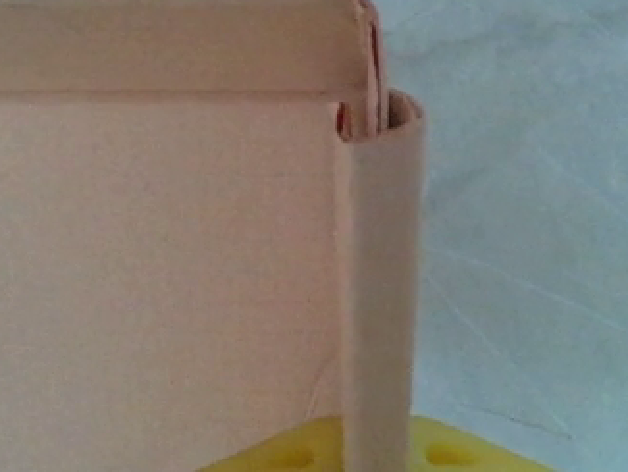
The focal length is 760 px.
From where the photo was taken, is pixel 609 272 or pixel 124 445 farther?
pixel 609 272

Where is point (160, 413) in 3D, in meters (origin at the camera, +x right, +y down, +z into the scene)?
(-0.020, 0.023, 0.105)

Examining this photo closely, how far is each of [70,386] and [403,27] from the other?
0.325 feet

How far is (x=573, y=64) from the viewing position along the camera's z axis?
5.75 inches

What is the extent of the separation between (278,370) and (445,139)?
0.077 m

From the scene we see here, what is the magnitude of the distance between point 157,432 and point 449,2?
0.337 ft

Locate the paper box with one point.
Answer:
(378,289)

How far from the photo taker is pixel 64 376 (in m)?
0.106

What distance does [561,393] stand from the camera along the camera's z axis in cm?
15.8

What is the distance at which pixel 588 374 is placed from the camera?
0.509 ft

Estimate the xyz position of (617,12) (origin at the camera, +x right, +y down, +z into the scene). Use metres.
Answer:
(0.059, -0.043, 0.141)

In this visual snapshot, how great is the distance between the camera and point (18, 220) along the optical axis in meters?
0.105

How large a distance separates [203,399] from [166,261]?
1.9cm

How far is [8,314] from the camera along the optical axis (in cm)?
10.6

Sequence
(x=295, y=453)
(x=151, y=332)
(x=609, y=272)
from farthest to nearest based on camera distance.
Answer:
1. (x=609, y=272)
2. (x=151, y=332)
3. (x=295, y=453)

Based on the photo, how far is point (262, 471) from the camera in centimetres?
7.9

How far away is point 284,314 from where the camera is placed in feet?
0.328

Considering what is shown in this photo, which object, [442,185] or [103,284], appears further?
[442,185]
